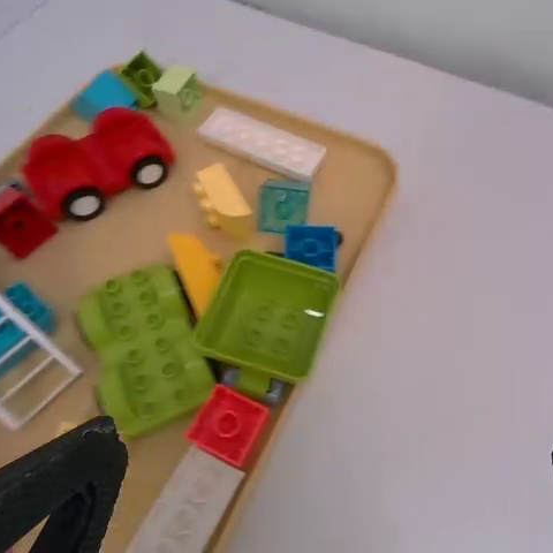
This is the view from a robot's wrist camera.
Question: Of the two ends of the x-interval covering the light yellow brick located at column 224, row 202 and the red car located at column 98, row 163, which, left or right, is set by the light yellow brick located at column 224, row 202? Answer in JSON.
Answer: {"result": "right"}

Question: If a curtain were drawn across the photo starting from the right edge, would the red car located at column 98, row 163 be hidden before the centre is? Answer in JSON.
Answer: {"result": "no"}

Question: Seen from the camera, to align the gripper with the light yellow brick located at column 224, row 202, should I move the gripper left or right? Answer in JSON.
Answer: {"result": "left"}

